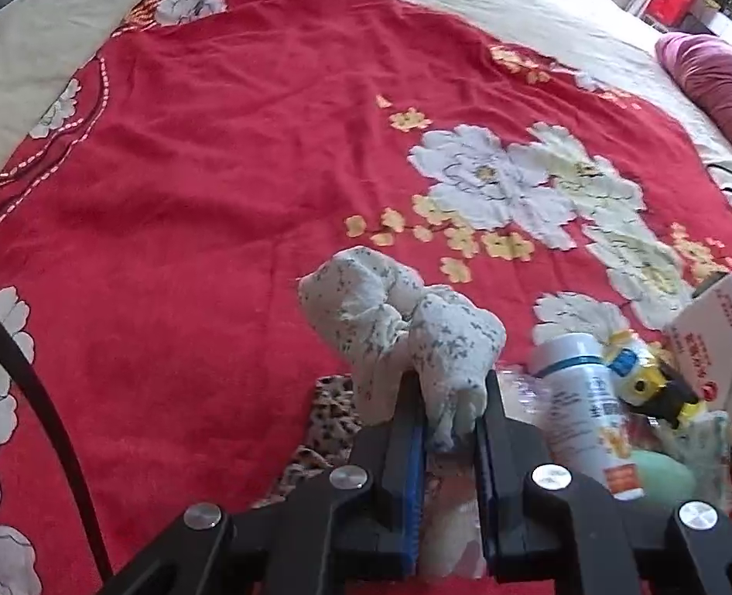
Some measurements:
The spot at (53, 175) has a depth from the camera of 27 centimeters.
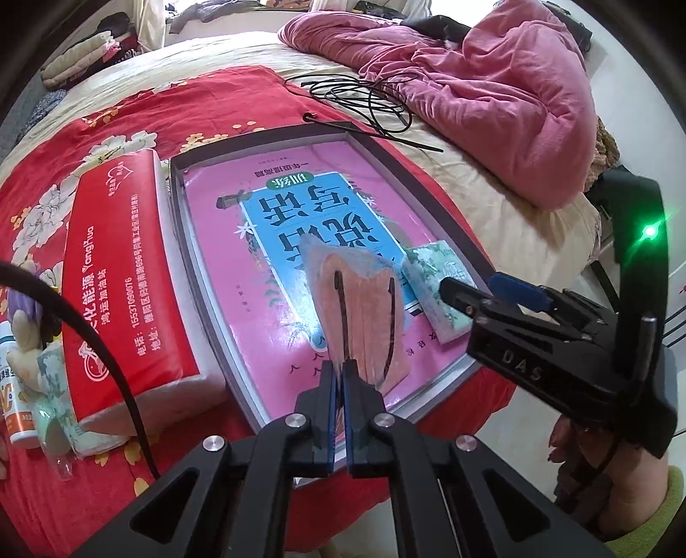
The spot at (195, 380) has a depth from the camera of 9 centimeters.
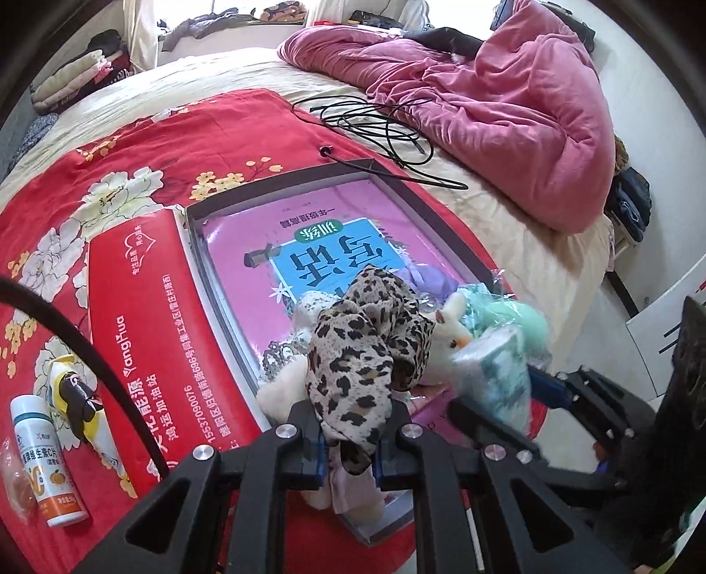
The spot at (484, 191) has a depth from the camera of 39 centimeters.
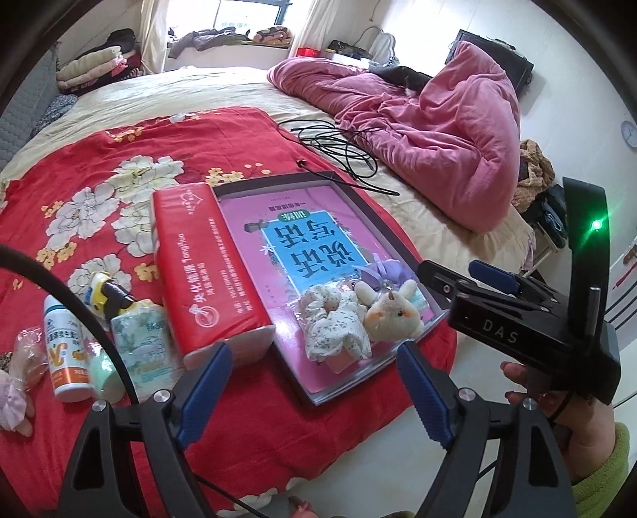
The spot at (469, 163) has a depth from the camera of 41 centimeters.
